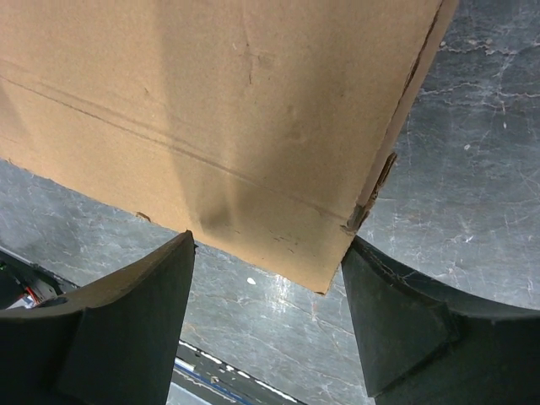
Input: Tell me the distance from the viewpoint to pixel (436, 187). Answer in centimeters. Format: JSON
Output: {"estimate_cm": 16.1}
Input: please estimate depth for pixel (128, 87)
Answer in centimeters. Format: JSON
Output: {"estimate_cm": 12.3}
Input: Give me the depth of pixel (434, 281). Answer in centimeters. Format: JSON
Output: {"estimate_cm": 9.1}
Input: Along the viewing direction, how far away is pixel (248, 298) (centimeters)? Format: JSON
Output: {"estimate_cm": 27.8}
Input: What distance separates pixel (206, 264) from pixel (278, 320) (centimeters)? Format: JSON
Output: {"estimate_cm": 7.6}
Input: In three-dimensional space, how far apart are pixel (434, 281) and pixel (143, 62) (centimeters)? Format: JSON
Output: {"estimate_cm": 11.7}
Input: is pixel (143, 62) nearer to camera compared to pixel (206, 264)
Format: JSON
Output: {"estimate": true}
